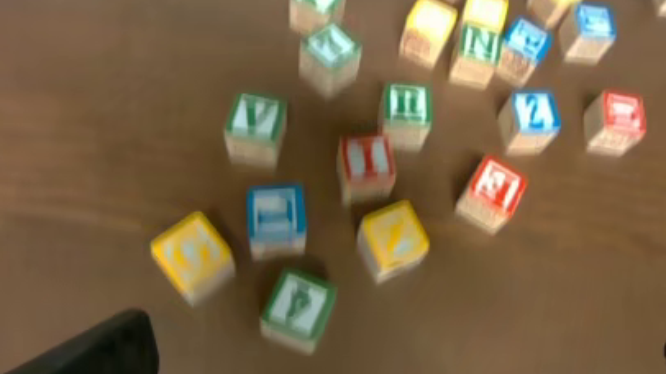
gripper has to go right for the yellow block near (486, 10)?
yes
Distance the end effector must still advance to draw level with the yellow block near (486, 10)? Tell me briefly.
0.323 m in the pointing direction.
